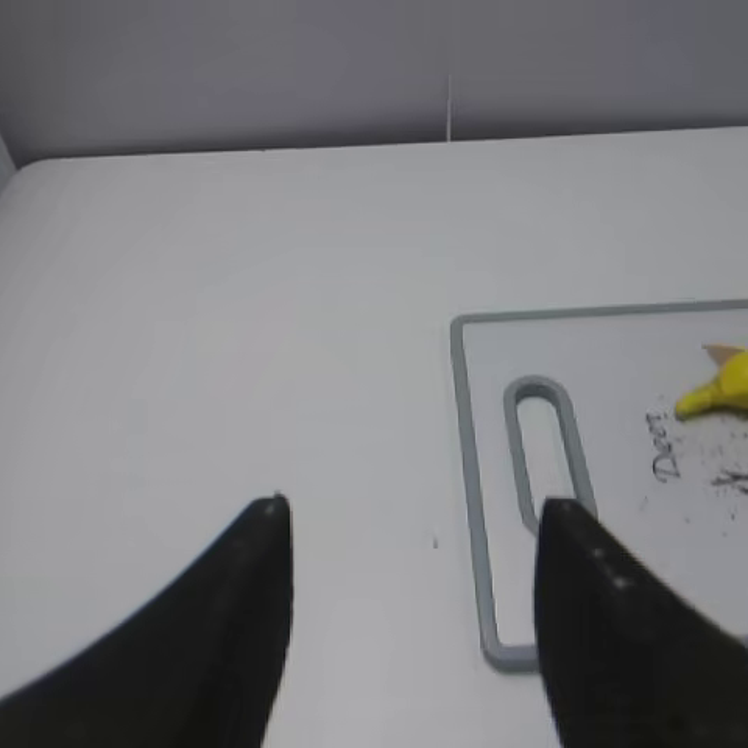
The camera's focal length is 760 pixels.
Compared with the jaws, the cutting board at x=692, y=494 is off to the right.
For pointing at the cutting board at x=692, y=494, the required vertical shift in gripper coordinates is down.
